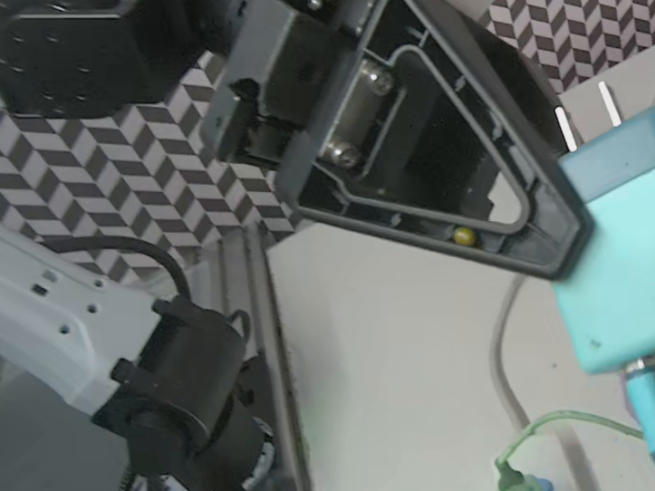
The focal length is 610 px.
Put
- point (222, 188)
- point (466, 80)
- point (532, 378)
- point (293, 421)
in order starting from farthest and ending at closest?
point (222, 188)
point (293, 421)
point (532, 378)
point (466, 80)

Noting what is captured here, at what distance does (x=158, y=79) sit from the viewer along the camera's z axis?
25.0 cm

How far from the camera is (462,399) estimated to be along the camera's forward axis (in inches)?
18.98

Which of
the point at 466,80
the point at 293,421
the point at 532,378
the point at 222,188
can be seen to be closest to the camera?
the point at 466,80

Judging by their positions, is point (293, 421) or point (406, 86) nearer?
point (406, 86)

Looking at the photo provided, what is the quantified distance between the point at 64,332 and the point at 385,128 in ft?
1.07

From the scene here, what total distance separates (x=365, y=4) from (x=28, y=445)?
0.64 meters

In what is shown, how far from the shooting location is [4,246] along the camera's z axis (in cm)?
43.3

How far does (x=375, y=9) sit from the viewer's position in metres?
0.15

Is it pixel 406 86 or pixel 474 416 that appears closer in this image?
pixel 406 86

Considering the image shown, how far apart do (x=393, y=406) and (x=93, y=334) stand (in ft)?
0.72

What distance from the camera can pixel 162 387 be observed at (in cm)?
43.9

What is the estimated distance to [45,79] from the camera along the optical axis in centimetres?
26.6

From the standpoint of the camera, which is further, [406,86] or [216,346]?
[216,346]

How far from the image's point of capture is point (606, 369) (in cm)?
12.7

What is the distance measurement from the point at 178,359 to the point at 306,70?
318 millimetres

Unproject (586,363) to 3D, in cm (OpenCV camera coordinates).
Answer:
(5.7, 2.5, 12.9)

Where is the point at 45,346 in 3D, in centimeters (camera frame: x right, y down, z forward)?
(-16.1, 5.3, 43.2)

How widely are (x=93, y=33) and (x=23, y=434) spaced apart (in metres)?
0.55

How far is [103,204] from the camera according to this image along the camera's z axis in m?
0.74

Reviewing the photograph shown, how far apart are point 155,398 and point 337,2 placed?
0.33 meters

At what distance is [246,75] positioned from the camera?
171 mm

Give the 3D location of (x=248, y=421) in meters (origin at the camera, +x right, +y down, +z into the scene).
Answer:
(-0.051, 0.121, 0.501)
